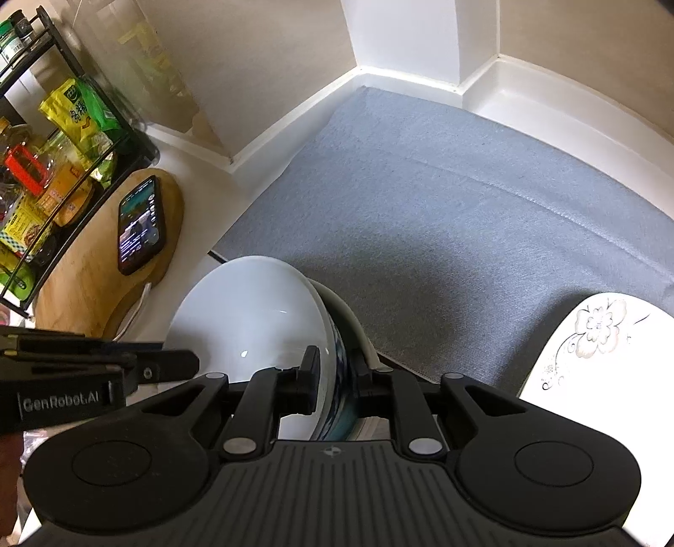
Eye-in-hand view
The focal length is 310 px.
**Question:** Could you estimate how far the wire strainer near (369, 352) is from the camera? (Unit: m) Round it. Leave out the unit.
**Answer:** Not in view.

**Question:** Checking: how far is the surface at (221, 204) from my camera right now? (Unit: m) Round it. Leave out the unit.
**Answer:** 0.36

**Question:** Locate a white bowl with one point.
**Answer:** (253, 320)

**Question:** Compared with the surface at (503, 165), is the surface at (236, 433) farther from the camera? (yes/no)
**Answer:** No.

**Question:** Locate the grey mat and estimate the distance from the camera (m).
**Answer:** (464, 202), 0.28 m

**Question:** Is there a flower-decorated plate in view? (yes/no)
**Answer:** Yes.

